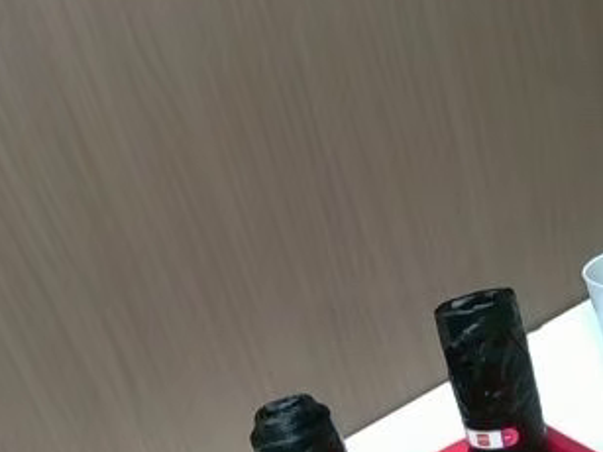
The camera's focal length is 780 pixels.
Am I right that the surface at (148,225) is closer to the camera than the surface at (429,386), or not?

Yes.

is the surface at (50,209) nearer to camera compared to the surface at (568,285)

Yes.

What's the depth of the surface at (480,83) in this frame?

64.6 cm.

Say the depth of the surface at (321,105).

59.0 cm.

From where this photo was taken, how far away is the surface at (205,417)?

58.4 cm.

